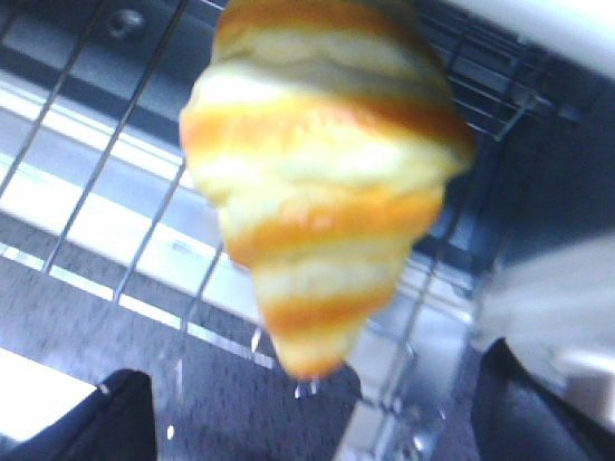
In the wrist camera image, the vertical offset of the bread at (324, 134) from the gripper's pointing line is 51 millimeters up.
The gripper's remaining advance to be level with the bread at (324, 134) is 42 millimeters.
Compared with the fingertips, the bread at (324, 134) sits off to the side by 3 millimeters to the right.
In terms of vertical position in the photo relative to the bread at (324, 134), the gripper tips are further down.
